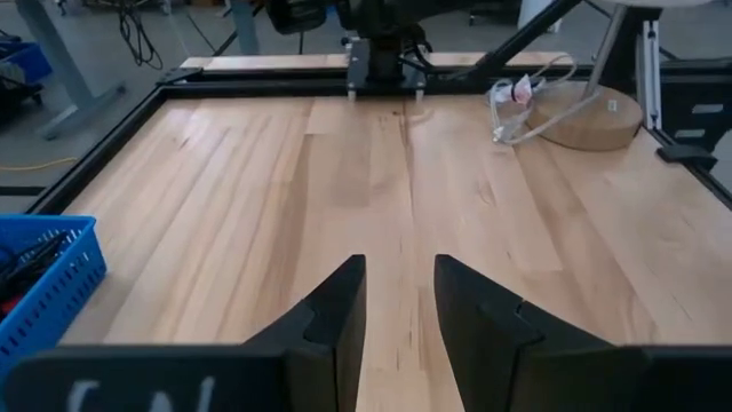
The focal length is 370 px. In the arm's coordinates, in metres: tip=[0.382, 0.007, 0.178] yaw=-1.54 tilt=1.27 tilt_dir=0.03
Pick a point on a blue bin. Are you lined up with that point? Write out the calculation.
Blue bin: at (45, 285)
Spot straight below the gripper: below the image
Gap right in the image: about -0.249 m
Gap up in the image: about 0.104 m
Image right, in the arm's axes = (cos(yaw), sin(yaw)) = (cos(-1.54), sin(-1.54)) = (0.031, -1.000)
Image up, in the arm's axes = (-sin(yaw), cos(yaw)) = (1.000, 0.031)
Move = gap right * image right + gap up * image up = -0.249 * (0.031, -1.000) + 0.104 * (1.000, 0.031) = (0.096, 0.252) m
Target = tip + move = (0.382, 0.007) + (0.096, 0.252) = (0.478, 0.259) m
Distance to move = sqrt(0.096^2 + 0.252^2) = 0.270 m
Lined up (within 0.02 m)? 0.270 >= 0.02, so no
